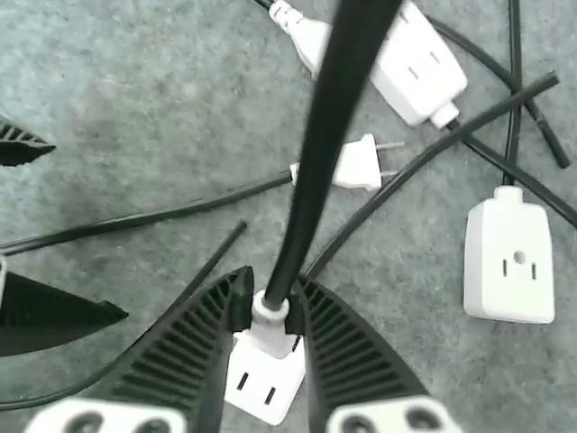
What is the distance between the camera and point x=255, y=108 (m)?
0.192 metres
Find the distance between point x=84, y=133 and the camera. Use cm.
18.8 centimetres
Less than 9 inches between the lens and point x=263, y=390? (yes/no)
Yes
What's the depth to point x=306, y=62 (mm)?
191 millimetres
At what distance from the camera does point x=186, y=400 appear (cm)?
8.0 centimetres
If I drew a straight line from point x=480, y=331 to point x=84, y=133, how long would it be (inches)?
7.9 inches
